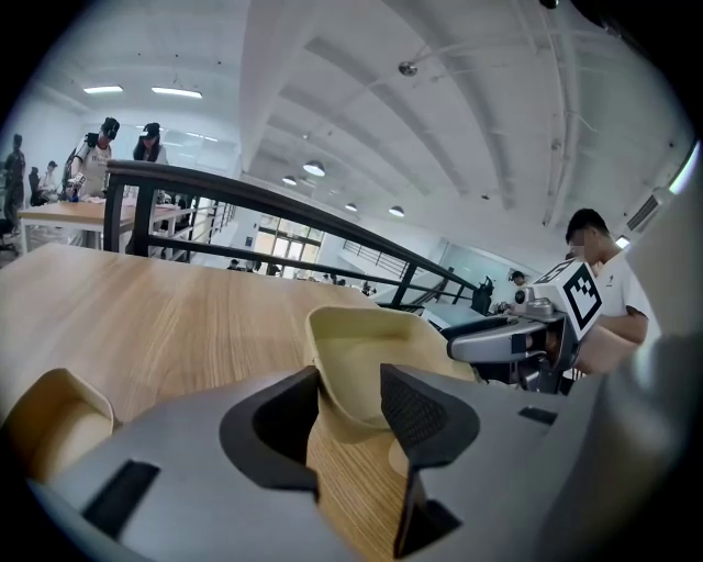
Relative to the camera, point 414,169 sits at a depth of 14 ft.
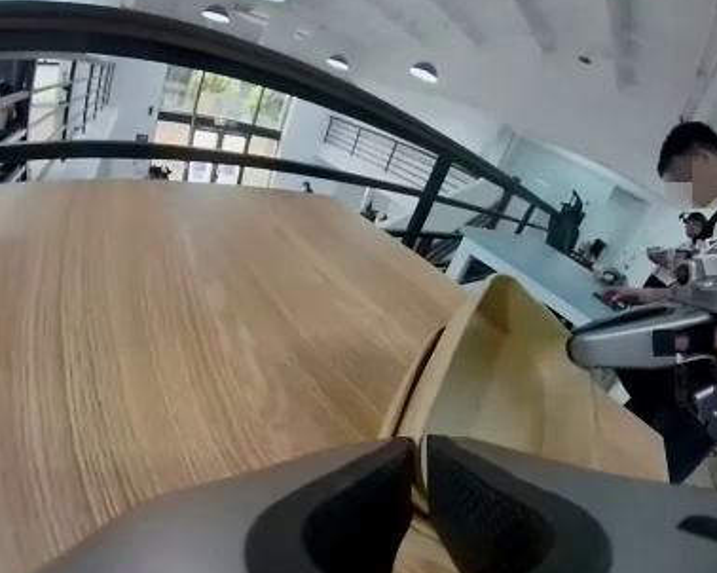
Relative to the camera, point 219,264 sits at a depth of 1 ft.
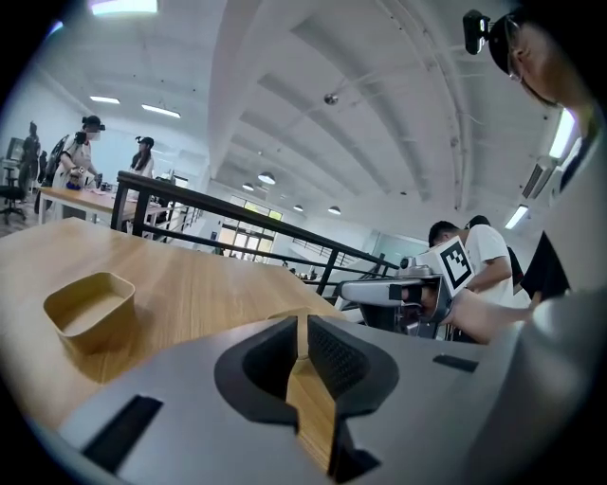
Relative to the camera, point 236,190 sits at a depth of 23 ft.
